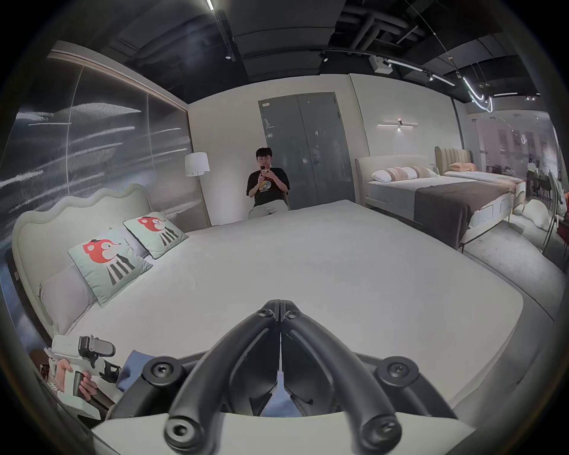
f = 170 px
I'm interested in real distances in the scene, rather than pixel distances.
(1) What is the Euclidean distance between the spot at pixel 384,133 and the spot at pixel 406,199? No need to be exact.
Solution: My estimate is 1.9 meters.
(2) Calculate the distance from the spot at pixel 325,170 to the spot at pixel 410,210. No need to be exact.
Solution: Looks like 1.7 meters.
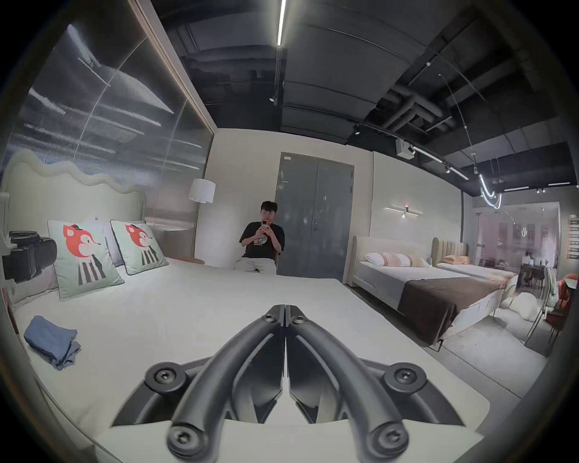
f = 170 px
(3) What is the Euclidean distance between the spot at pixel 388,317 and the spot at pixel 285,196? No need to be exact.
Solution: My estimate is 2.5 meters.
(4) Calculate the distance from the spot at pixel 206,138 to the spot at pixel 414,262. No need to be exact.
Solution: Looks like 4.5 meters.
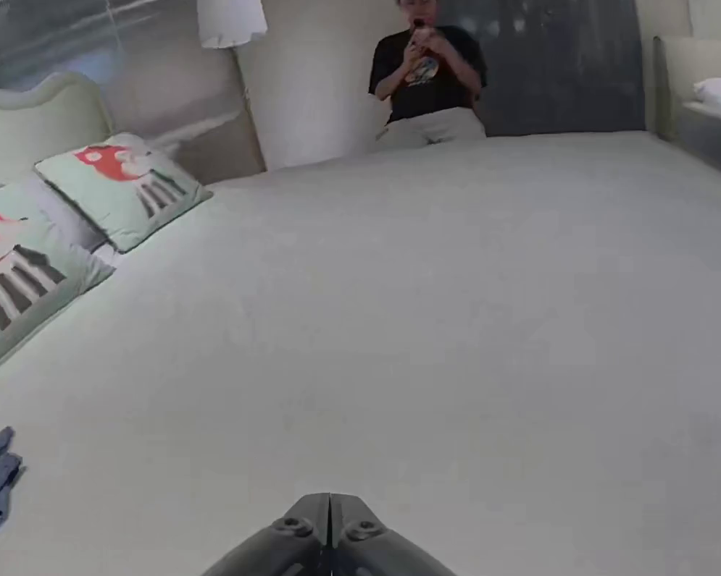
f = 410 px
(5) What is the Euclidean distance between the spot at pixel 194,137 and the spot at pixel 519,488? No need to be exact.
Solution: My estimate is 2.4 meters.
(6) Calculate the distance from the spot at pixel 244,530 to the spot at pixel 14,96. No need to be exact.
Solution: Looks like 1.6 meters.
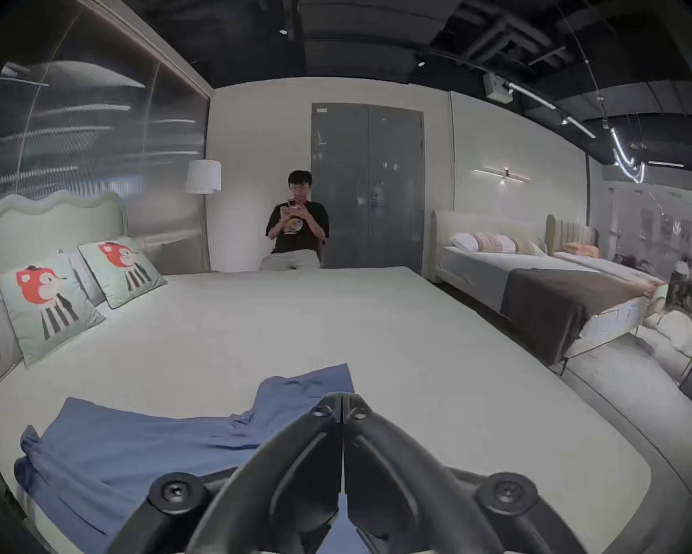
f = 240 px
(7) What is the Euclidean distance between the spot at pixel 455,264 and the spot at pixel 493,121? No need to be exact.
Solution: My estimate is 2.5 meters.
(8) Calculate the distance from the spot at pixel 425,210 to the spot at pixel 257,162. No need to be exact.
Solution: Looks like 2.2 meters.
